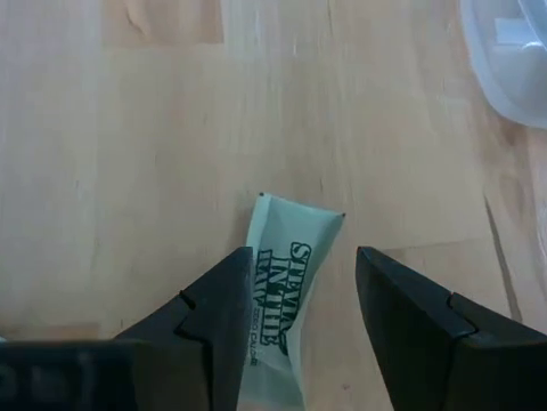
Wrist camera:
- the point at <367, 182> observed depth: 5 in
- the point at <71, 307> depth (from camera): 4 in
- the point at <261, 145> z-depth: 5 in
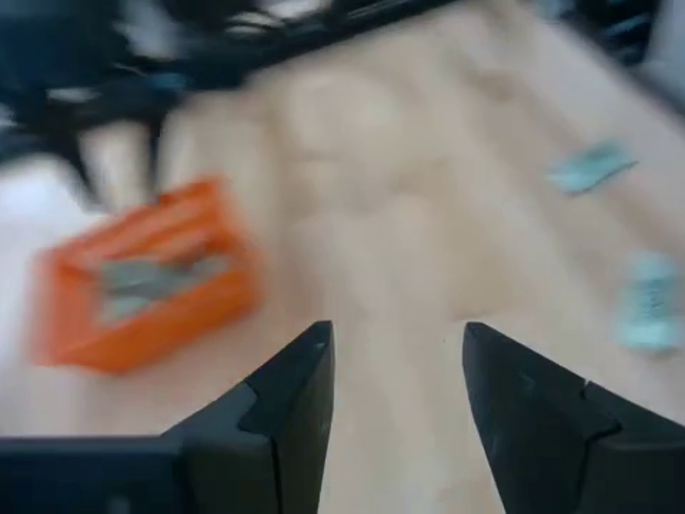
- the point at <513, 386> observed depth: 3 in
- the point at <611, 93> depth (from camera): 16 in
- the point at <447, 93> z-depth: 18 in
